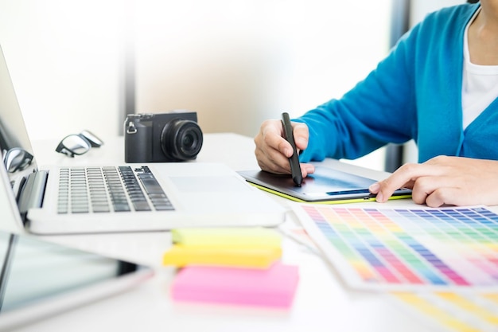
nearer to lens (the blue knit sleeve located at <367, 111> / the black stylus pen located at <294, 153>) ... black stylus pen
nearer to lens (the black digital camera located at <162, 137> / the graphics drawing tablet located at <319, 186>) ... graphics drawing tablet
the blue knit sleeve located at <367, 111>_width (metres) ... 0.12
the black digital camera located at <162, 137> maximum length (metres) ... 0.12
